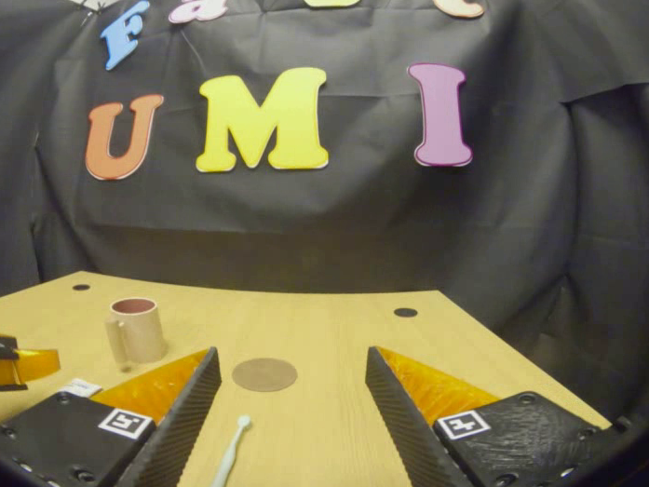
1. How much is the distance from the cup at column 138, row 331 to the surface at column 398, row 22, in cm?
105.0 cm
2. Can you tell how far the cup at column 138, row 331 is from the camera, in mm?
342 mm
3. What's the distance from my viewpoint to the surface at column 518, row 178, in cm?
65.0 cm
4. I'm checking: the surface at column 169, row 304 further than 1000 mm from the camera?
no
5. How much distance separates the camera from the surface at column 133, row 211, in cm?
74.3 cm
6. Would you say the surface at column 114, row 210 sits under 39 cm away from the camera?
no
